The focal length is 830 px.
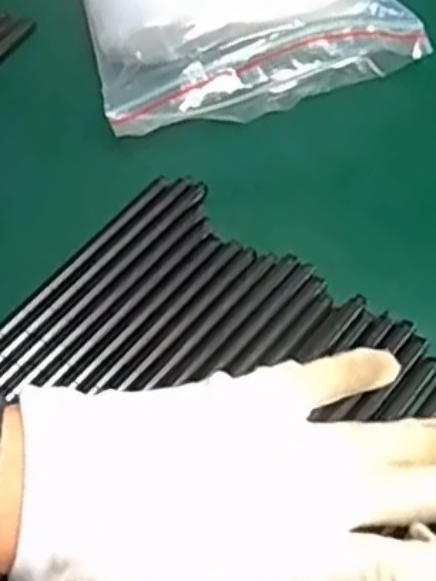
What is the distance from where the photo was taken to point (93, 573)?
0.803 ft

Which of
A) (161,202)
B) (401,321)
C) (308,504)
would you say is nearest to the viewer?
(308,504)

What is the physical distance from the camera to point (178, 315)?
34.0cm

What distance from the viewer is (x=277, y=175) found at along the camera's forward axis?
1.253 feet

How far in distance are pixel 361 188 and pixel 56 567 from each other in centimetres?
21.6

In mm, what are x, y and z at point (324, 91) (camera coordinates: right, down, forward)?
(51, -94, 402)

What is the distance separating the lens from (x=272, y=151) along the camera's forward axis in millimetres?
390

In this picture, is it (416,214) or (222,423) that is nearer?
(222,423)

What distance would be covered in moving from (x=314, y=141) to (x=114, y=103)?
0.094m

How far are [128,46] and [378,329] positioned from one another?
0.582 feet

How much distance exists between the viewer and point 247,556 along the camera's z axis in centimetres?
26.0

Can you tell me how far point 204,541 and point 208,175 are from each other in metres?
0.178

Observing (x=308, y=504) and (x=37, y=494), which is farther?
(x=308, y=504)

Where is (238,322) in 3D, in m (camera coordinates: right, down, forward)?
(0.008, 0.013, 0.337)

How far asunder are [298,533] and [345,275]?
12.1 cm

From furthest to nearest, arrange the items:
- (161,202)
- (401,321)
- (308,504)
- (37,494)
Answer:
(161,202), (401,321), (308,504), (37,494)

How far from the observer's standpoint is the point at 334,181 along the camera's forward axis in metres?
0.381

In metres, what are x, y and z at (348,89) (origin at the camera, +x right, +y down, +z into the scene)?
(0.062, -0.096, 0.402)

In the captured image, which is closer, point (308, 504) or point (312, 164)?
point (308, 504)

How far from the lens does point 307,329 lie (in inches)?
13.11

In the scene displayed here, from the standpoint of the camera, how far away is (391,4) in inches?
15.86

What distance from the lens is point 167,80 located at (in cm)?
38.3

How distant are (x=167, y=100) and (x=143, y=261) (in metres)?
0.077
